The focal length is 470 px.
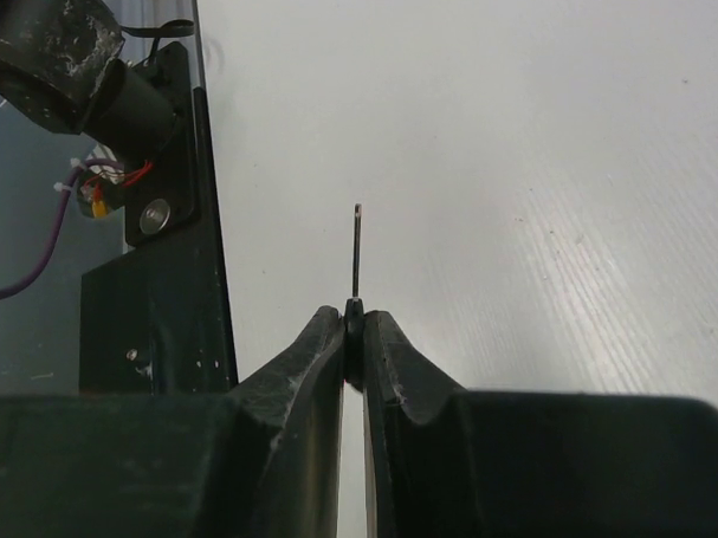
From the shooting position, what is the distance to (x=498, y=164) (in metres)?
0.271

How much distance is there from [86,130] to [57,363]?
18.3cm

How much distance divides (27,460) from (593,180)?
0.883ft

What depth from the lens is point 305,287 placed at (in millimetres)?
298

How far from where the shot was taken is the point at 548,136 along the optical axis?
26.5 centimetres

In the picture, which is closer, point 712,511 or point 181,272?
point 712,511

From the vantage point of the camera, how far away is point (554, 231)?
0.247m

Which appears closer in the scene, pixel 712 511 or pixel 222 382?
pixel 712 511

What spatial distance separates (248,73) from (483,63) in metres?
0.198

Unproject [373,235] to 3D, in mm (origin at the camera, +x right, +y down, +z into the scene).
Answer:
(9, -21, 291)

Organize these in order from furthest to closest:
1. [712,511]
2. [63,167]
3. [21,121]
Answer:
[21,121] → [63,167] → [712,511]

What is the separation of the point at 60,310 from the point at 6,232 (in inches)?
5.49

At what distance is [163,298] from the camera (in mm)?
342

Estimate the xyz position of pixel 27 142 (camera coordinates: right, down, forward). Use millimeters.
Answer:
(-358, -137, 496)

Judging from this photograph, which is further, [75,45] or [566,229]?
[75,45]

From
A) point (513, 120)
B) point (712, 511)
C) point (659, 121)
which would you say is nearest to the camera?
point (712, 511)

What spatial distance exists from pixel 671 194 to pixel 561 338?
0.092 m

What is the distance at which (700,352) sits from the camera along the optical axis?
204mm

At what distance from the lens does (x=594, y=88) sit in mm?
263

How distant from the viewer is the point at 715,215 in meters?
0.218

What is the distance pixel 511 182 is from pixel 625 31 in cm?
11.3

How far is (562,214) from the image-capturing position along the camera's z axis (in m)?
0.248

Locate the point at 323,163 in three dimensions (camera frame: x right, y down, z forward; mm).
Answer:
(-25, -74, 325)
